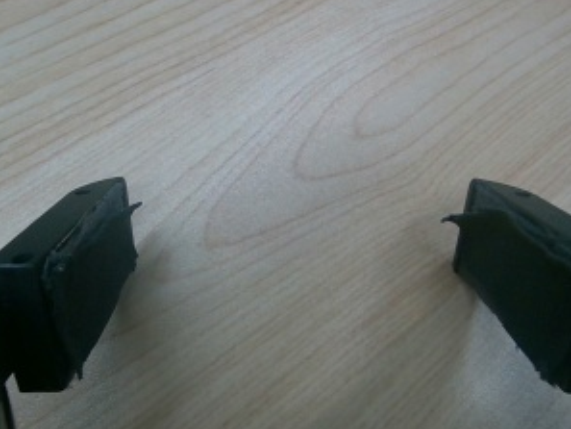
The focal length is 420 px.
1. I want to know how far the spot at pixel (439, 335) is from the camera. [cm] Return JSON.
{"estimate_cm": 11.5}
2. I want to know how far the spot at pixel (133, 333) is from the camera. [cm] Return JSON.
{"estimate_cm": 10.8}
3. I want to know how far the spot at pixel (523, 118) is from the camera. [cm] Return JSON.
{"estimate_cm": 14.1}
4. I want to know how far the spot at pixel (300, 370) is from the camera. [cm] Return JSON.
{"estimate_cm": 10.8}
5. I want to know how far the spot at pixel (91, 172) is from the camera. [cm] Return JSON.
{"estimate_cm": 12.3}
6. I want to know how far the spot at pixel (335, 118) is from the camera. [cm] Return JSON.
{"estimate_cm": 13.6}
